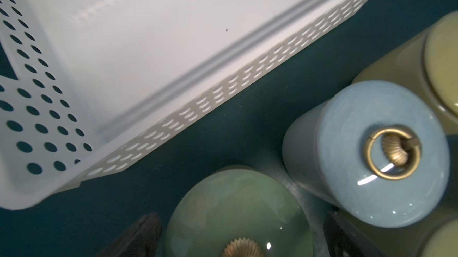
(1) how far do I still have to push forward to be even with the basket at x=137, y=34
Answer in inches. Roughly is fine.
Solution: 6 inches
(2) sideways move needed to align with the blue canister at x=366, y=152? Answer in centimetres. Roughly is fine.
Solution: 6 centimetres to the right
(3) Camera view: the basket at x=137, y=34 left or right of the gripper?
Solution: Left
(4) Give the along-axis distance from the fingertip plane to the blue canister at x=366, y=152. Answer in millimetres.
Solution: 9 millimetres
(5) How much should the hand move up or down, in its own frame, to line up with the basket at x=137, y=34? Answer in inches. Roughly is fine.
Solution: 3 inches up
